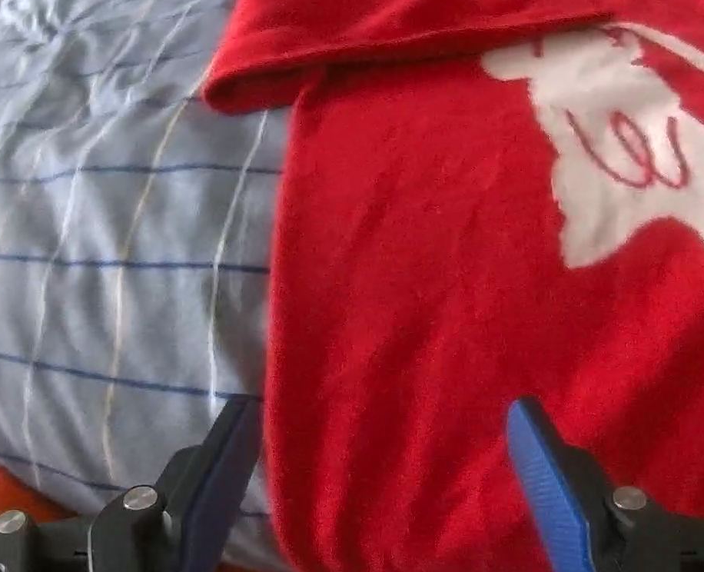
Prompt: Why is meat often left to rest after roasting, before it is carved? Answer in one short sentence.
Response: Resting helps the meat keep more of its juices when it is cut.

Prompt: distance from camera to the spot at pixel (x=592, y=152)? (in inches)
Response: 7.8

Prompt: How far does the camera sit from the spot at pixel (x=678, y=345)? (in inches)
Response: 6.3

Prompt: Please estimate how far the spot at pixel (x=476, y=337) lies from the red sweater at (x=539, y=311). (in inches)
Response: 1.1

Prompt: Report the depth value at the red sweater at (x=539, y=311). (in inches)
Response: 6.9

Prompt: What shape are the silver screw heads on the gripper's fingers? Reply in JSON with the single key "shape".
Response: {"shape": "round"}

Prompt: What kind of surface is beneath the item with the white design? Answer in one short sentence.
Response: It lies on a greyish-blue cloth, like a bedspread, with a pattern of crossing lines.

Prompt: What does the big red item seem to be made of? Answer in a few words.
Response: Soft knitted or fleecy fabric

